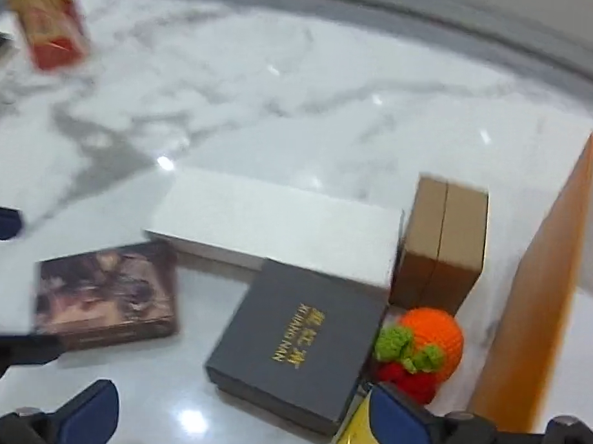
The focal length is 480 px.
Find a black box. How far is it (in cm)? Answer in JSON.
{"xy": [294, 347], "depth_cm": 23.2}
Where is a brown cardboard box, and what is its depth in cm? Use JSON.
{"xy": [445, 239], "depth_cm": 23.0}
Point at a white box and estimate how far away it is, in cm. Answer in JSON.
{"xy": [244, 222], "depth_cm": 27.8}
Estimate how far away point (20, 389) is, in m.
0.256
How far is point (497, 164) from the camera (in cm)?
33.1
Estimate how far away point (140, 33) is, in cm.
45.8
